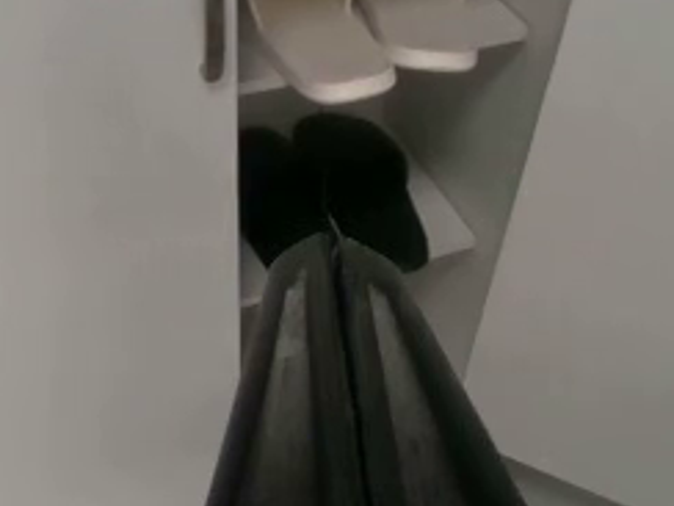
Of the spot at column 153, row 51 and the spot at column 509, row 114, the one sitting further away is the spot at column 509, row 114.
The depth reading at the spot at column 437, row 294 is 90.4cm.
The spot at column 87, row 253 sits 55.3cm from the camera.
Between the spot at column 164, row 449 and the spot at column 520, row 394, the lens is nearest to the spot at column 164, row 449.
